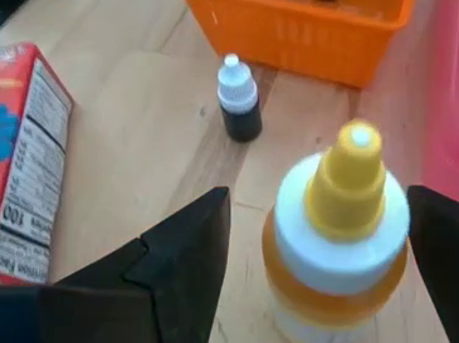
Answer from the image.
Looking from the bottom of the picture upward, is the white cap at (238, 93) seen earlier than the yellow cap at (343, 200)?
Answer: No.
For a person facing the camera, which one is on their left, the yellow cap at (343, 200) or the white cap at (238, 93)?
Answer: The yellow cap.
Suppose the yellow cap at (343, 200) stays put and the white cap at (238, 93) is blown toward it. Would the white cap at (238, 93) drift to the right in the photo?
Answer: Yes.
